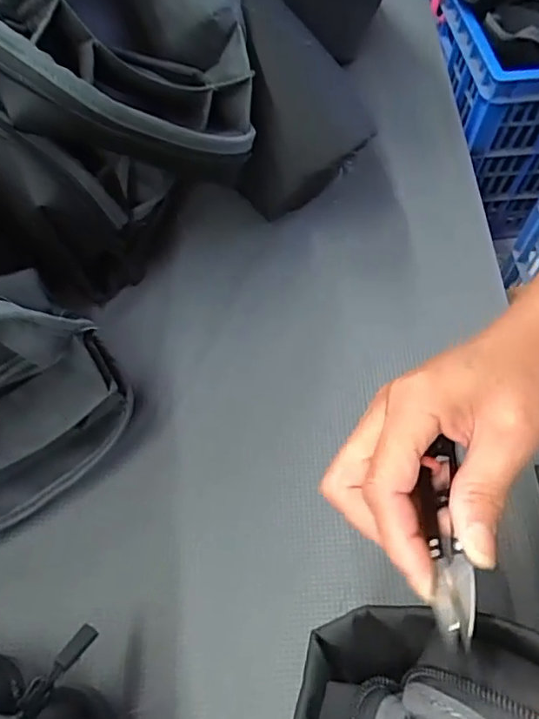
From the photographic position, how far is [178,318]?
45.6 cm

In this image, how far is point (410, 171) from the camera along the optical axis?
0.52 meters

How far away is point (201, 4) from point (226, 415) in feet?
0.95

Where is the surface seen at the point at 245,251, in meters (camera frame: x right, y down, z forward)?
(-0.020, -0.090, 0.474)

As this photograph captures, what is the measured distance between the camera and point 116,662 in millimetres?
327

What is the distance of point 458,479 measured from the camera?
213mm

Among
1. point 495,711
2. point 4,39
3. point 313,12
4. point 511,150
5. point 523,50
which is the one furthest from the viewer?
point 511,150

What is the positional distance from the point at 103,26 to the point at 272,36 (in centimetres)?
12.4

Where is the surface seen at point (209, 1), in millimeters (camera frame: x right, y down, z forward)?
(-42, -249, 393)

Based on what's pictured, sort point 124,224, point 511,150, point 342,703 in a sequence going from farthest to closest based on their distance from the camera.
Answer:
1. point 511,150
2. point 124,224
3. point 342,703

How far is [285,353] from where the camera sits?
18.31 inches

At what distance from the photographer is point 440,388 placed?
0.21 meters

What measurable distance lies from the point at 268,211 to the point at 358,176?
0.09 metres

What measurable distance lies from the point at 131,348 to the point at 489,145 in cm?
107.3

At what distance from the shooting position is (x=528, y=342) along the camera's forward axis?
0.751ft

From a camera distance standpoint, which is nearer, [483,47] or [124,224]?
[124,224]

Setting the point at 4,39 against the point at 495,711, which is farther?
the point at 4,39

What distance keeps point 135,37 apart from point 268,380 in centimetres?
27.2

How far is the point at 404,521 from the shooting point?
8.03 inches

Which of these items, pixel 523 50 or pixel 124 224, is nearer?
pixel 124 224

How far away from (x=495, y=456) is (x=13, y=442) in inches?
10.74

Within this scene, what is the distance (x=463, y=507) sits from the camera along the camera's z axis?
0.21 m

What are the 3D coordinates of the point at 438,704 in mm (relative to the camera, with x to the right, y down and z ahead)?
(56, 115, 185)
